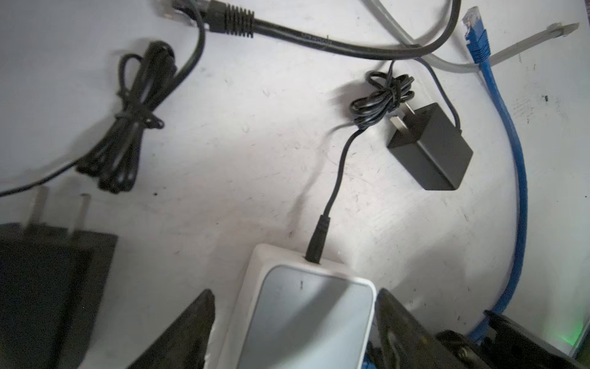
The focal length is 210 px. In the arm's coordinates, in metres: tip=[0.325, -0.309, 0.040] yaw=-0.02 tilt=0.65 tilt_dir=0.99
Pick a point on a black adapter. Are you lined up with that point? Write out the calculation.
Black adapter: pixel (429, 146)
Going straight down, the gripper lands at: (291, 299)
Offset right in the picture ≈ 0.094 m
Offset up in the picture ≈ 0.073 m
Picture right, in the arm's axes = (cos(yaw), sin(yaw)) = (cos(-0.02), sin(-0.02)) = (1.000, -0.020)
Picture up, in the arm's axes = (-sin(yaw), cos(yaw)) = (0.020, 1.000)
Move = offset right × picture right + offset up × picture up = 0.094 × (1.000, -0.020) + 0.073 × (0.020, 1.000) = (0.095, 0.071) m
Goal = tip + move = (0.325, -0.309) + (0.095, 0.071) = (0.420, -0.238) m
Length of the move = √(0.095² + 0.071²) = 0.119 m
Lined up (within 0.02 m)? 0.119 ≥ 0.02, so no
